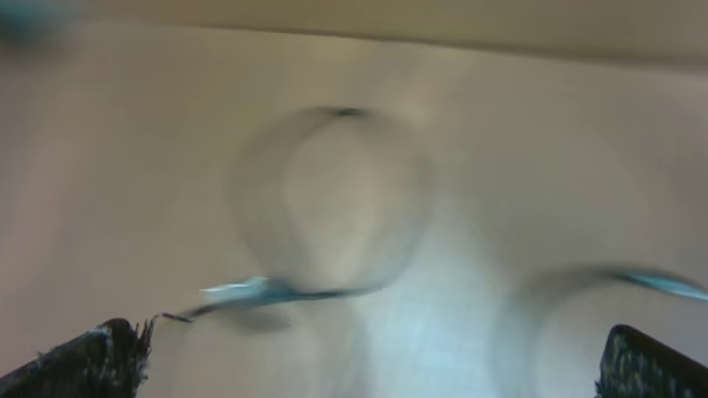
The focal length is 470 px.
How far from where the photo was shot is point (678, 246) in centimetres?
27.5

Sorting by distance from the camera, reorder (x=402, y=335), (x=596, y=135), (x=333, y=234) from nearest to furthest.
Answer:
(x=596, y=135), (x=402, y=335), (x=333, y=234)

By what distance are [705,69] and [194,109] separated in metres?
0.415

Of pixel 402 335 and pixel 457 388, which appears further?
pixel 402 335

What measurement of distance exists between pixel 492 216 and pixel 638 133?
110 millimetres

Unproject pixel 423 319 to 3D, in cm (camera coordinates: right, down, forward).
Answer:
(5.0, 8.5, 33.0)

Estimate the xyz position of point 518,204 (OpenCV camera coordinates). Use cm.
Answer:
(11.4, 0.3, 31.7)

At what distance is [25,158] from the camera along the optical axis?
484mm

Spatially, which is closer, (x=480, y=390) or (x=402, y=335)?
(x=480, y=390)

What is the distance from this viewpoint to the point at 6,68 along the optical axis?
0.446 meters

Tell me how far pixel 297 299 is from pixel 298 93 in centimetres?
17.4

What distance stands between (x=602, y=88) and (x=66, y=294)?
1.670 feet

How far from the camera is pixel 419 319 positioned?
0.331 metres

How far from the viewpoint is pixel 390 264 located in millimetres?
346

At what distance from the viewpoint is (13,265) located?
0.505 m

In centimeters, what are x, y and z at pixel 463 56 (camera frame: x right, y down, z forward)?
(8.5, -11.1, 35.1)

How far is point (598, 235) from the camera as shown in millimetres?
294

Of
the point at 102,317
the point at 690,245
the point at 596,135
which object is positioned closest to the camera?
the point at 690,245

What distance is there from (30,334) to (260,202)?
28.4 centimetres

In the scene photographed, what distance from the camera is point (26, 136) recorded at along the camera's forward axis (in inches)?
18.88

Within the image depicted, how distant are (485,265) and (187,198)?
0.273 m

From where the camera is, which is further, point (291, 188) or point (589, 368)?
point (291, 188)

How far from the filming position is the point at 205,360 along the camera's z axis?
0.396 m
